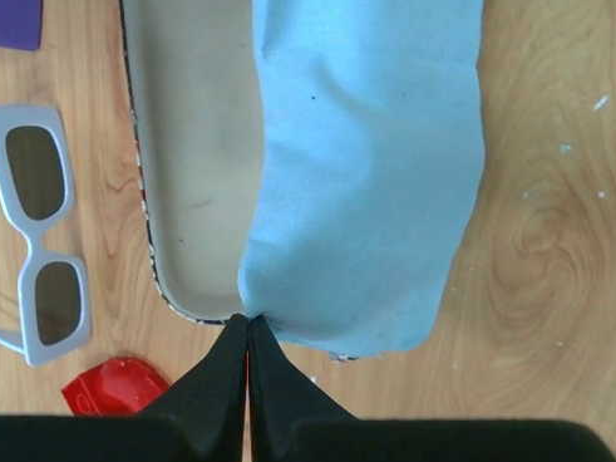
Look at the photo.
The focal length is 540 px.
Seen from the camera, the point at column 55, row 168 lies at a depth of 29.2cm.
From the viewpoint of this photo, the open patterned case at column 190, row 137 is 19.8cm away.
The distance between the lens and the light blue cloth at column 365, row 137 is 13.7cm.
